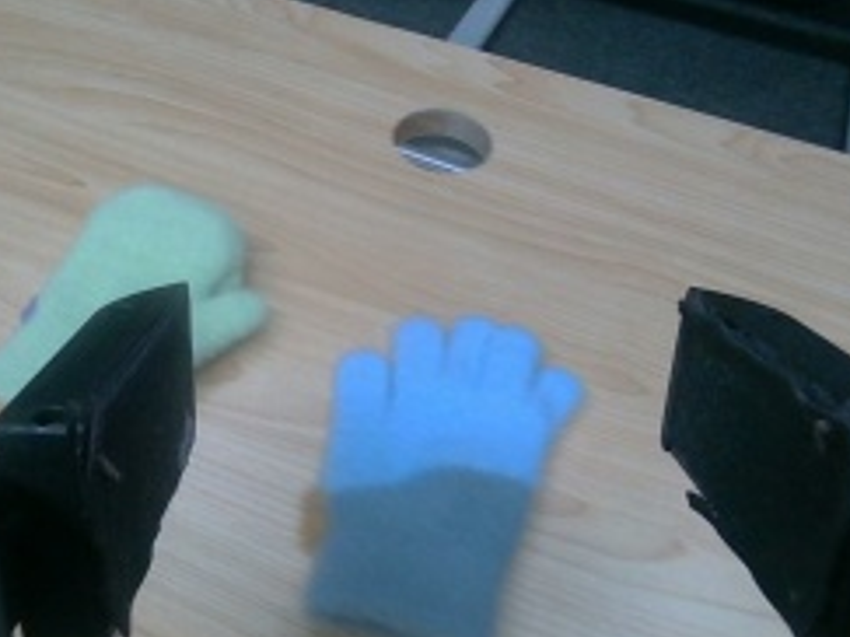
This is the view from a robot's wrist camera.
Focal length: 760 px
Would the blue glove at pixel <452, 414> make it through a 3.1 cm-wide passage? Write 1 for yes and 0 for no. 0
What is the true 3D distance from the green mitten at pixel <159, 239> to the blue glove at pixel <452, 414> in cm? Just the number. 13.2
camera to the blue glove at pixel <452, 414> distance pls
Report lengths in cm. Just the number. 26.9
